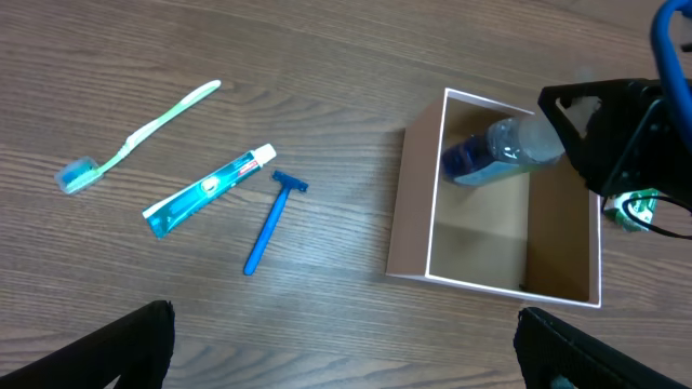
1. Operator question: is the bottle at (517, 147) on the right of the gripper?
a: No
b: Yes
b
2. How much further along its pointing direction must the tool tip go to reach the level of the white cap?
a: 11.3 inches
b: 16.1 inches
a
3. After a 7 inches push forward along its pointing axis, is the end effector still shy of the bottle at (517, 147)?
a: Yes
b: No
a
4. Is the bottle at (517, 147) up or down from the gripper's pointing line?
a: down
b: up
a
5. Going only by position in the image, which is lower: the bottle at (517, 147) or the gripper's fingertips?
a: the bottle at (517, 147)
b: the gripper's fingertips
b
